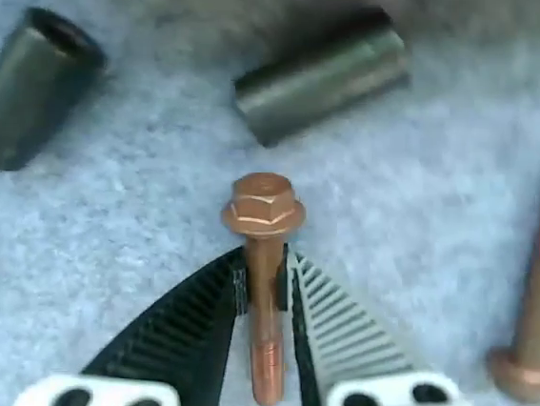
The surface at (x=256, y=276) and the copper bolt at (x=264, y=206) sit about 0.02m from each other.
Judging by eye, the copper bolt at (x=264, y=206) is 0.10m from the camera.
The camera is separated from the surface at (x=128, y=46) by 0.10m.
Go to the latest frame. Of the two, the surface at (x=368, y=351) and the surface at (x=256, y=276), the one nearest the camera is the surface at (x=368, y=351).
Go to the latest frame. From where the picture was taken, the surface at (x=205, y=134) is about 0.10m away.
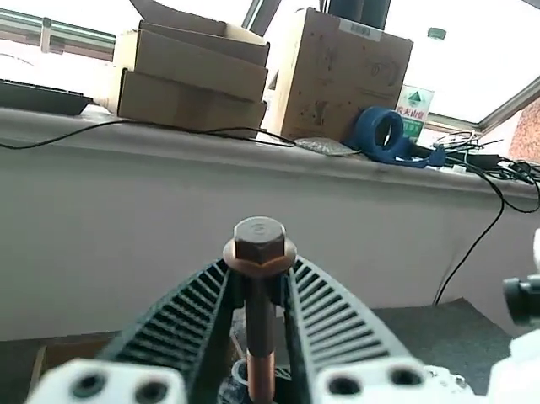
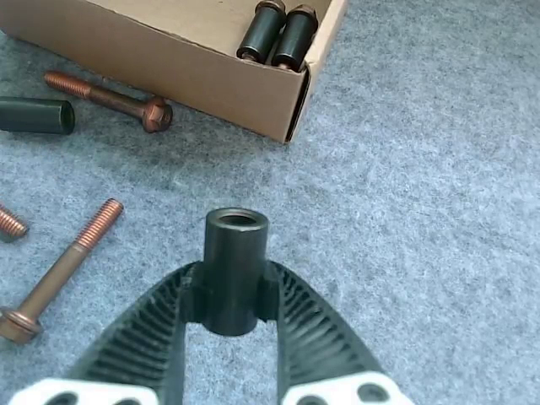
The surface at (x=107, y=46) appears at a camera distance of 0.19m.
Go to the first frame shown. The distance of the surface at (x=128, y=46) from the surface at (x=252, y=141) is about 0.03m.
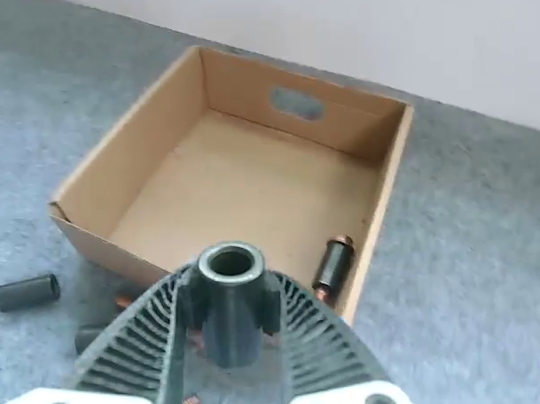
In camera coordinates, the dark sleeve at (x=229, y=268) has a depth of 0.12m.
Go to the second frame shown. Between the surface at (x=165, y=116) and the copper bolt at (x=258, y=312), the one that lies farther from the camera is the surface at (x=165, y=116).
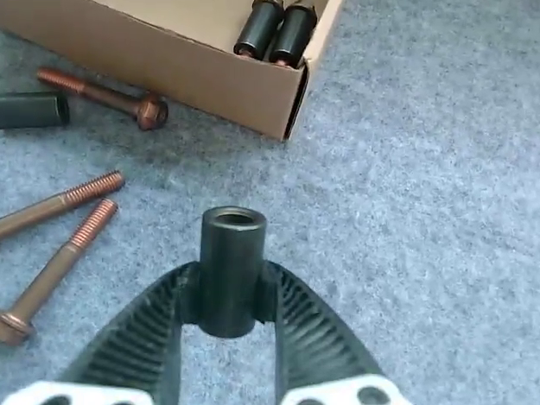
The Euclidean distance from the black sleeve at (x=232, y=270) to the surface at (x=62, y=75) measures 0.17m.
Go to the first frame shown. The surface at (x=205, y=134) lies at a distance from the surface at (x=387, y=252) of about 0.06m.
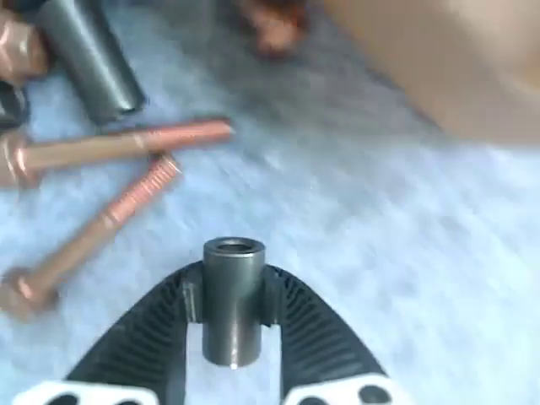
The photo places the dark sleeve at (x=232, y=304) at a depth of 0.11m.
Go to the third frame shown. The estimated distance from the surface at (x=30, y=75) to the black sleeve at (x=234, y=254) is 0.21m.
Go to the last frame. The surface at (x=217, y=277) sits 0.11m from the camera.
